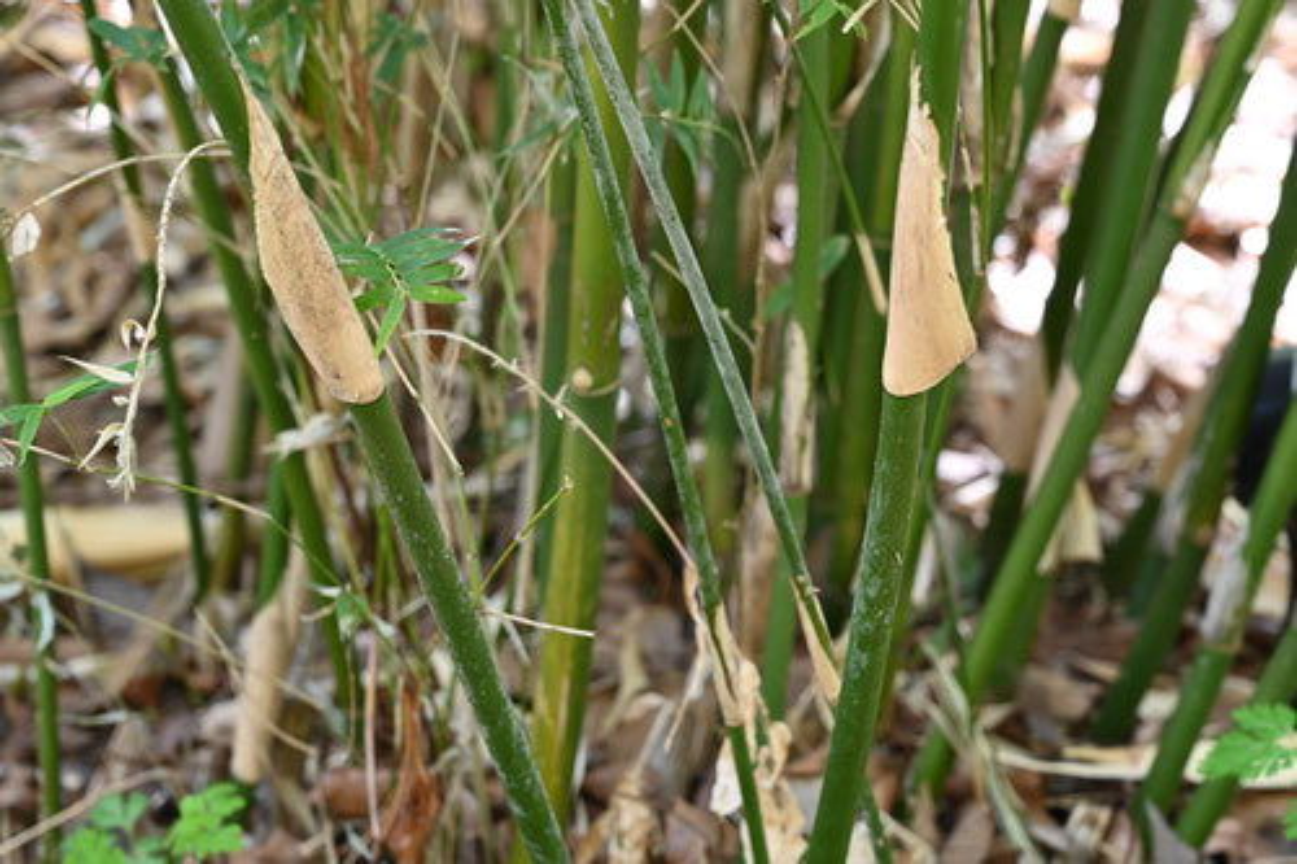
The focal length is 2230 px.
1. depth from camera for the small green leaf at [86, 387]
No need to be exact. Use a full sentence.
Relative to the camera, the small green leaf at [86, 387] sits at a depth of 119cm.
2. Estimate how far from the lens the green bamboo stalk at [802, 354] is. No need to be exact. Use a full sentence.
The estimated depth of the green bamboo stalk at [802, 354] from the camera is 154cm.
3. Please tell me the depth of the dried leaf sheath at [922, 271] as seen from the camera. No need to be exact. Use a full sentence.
The distance between the lens and the dried leaf sheath at [922, 271] is 116cm.
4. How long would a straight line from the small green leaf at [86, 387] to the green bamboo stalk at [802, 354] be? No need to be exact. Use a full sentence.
Going straight from the small green leaf at [86, 387] to the green bamboo stalk at [802, 354] covers 54cm.
